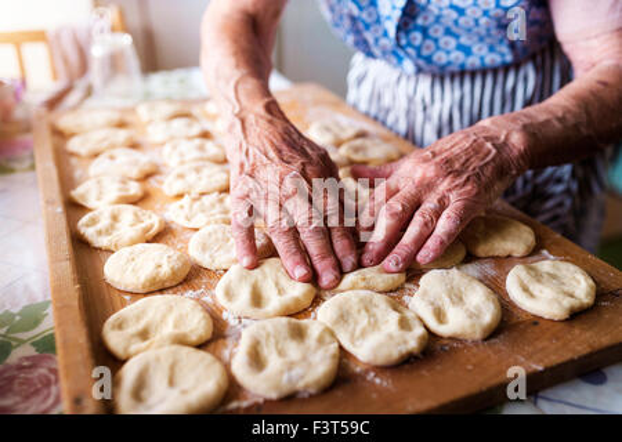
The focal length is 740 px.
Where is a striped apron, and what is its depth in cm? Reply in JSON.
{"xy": [483, 101], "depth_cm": 76.0}
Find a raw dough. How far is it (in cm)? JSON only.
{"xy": [170, 383], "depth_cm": 48.8}
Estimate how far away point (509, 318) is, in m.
0.544
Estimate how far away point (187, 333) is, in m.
0.521
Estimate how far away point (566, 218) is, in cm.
79.5
